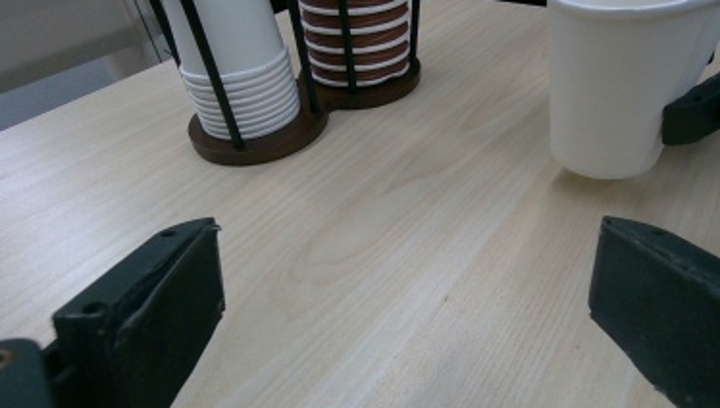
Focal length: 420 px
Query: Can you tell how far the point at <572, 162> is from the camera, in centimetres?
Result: That's 21.4 cm.
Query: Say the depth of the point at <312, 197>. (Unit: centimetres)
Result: Roughly 26.2 cm.
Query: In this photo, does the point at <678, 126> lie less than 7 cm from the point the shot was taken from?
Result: No
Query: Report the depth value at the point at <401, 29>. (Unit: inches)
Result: Approximately 12.6 in.
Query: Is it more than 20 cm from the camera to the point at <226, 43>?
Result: Yes
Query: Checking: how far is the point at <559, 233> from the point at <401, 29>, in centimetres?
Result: Close to 19.6 cm.
